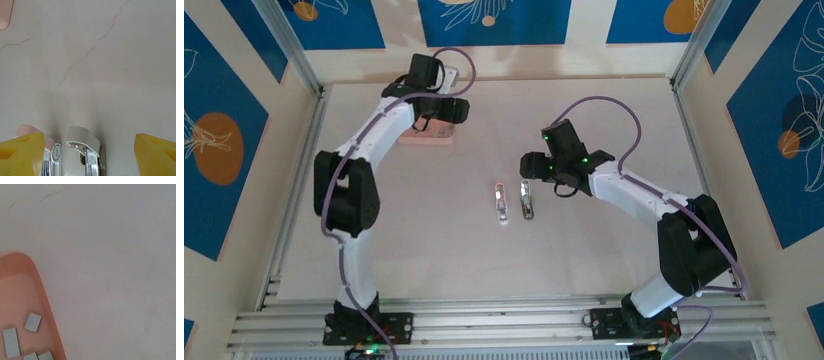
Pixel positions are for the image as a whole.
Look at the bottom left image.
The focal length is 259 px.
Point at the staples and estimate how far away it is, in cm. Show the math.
Location: (11, 342)
Edge pixels: (8, 328), (13, 357)
Size in pixels = sqrt((13 - 8)**2 + (357 - 328)**2) = 29 px
Physical size ~ 2.6 cm
Distance = focal length * physical size / size in pixels = 259 * 2.6 / 29 = 23.2 cm
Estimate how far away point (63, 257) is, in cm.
25.6
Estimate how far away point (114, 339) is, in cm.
23.9
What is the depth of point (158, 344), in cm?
23.9
